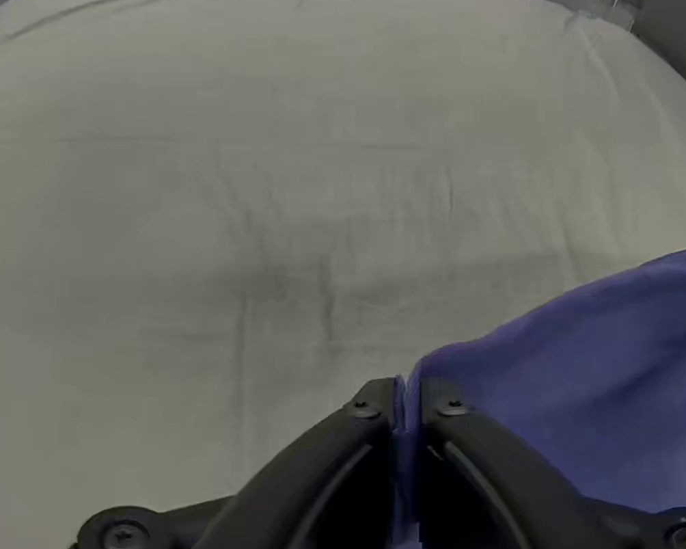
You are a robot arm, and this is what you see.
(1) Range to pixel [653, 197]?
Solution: It's about 41.7 centimeters away.
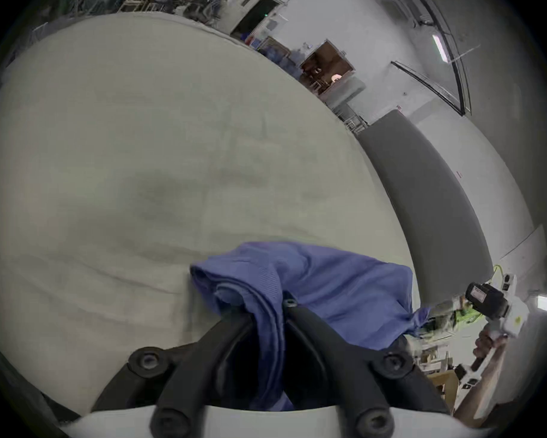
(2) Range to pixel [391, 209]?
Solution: It's about 85.5 centimeters away.
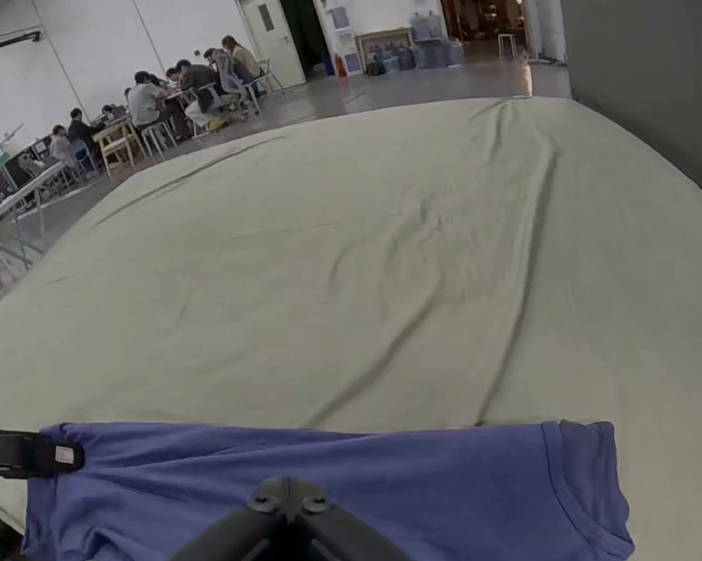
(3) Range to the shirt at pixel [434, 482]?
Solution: It's about 24.6 centimeters away.
